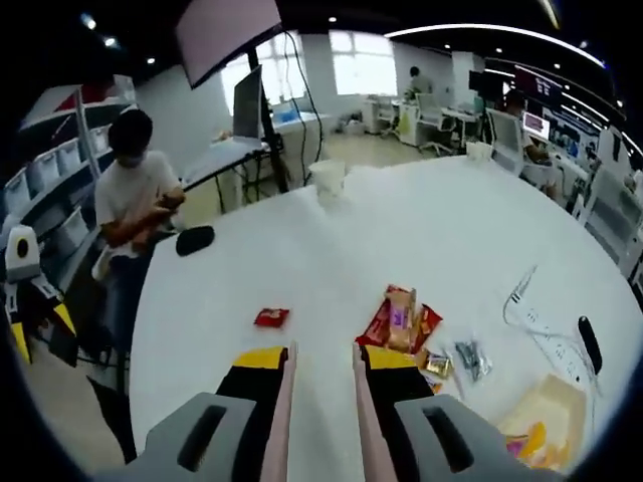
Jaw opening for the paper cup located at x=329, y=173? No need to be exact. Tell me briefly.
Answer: Around 7 cm, I'd say.
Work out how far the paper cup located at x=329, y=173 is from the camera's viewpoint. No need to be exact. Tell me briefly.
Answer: Close to 40 cm.
